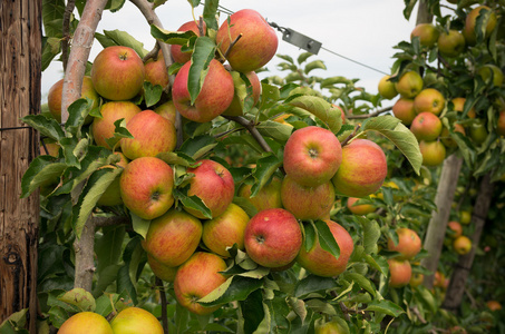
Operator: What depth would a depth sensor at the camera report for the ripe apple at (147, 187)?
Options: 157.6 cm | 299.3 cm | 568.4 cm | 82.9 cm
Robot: 82.9 cm
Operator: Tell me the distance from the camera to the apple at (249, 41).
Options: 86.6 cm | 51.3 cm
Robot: 86.6 cm
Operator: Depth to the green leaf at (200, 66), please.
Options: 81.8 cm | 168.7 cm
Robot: 81.8 cm
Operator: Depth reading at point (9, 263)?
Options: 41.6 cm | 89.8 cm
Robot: 89.8 cm
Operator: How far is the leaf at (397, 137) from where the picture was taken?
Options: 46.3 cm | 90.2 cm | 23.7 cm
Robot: 90.2 cm
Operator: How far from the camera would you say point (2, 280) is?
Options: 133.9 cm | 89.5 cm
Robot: 89.5 cm
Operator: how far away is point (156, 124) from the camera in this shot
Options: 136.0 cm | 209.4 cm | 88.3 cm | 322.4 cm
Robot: 88.3 cm
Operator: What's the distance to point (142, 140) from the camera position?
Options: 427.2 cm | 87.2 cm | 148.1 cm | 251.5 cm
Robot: 87.2 cm
